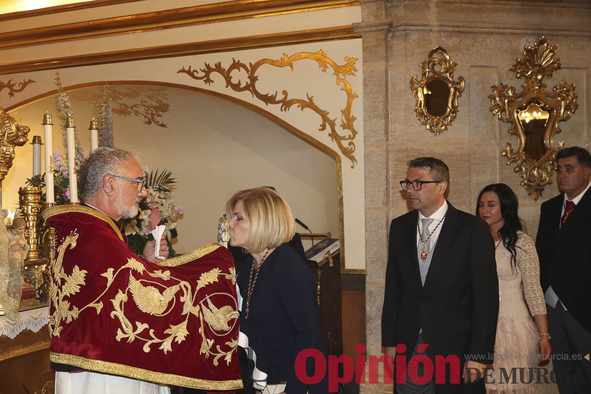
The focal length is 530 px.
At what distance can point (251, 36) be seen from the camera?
4.96 meters

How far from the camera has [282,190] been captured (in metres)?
6.42

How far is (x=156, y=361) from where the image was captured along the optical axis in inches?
78.8

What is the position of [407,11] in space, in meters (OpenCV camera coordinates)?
(0.95, -1.57, 4.52)

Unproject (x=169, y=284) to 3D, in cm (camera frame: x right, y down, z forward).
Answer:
(-49, 34, 208)

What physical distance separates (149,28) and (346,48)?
6.61ft

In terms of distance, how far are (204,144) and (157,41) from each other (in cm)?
160

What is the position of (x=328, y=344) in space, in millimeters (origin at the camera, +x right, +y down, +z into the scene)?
(313, 1387, 5008)

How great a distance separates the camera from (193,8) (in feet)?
16.7

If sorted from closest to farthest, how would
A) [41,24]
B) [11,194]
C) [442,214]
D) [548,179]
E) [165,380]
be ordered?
1. [165,380]
2. [442,214]
3. [548,179]
4. [41,24]
5. [11,194]

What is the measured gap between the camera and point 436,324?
3008mm

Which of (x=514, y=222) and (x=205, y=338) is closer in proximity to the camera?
(x=205, y=338)

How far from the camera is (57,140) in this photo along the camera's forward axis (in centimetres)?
667

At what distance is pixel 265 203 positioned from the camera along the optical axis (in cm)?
239

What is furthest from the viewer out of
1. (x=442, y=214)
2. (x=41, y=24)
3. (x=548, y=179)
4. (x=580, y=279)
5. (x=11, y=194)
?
(x=11, y=194)

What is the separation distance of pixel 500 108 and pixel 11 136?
3.77m

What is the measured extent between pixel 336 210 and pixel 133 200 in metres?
3.81

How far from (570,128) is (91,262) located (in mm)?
4209

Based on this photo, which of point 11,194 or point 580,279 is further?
point 11,194

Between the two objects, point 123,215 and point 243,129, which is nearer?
point 123,215

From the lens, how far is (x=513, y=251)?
3.56 meters

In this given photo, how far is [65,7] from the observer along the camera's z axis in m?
5.57

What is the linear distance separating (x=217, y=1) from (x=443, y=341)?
12.1 ft
